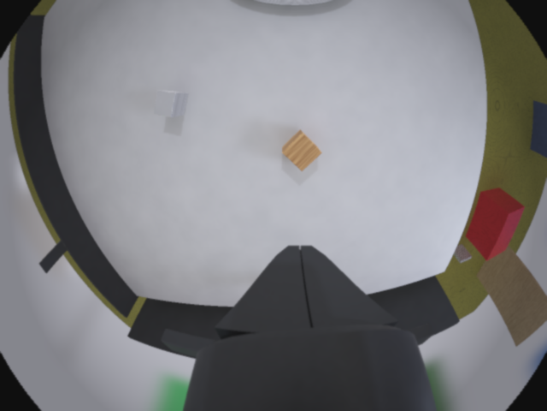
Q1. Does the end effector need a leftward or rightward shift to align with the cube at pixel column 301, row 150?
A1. right

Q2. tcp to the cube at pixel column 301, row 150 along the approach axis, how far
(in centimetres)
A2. 18.8

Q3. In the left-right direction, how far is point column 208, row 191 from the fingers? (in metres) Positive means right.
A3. -0.148

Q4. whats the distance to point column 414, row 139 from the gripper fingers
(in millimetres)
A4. 328

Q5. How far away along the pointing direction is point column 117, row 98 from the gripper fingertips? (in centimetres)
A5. 22.9

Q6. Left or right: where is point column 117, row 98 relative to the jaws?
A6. left

